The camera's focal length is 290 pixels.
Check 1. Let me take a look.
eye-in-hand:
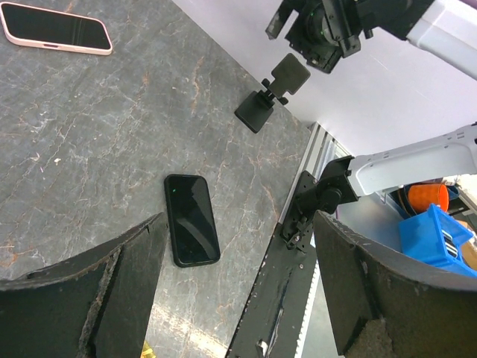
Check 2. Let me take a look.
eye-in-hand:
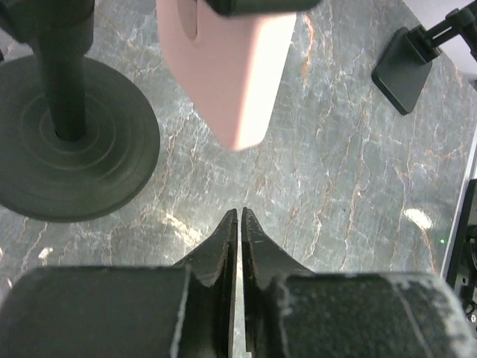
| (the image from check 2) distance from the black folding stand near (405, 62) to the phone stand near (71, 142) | 390 millimeters |
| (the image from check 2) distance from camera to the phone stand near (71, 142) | 178 millimeters |
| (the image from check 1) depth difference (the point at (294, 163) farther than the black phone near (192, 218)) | 231 millimeters |
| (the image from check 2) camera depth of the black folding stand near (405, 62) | 371 millimeters |
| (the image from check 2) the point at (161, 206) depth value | 215 millimeters |
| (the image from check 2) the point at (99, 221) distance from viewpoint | 195 millimeters |
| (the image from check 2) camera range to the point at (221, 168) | 241 millimeters |
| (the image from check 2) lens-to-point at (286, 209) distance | 262 millimeters |
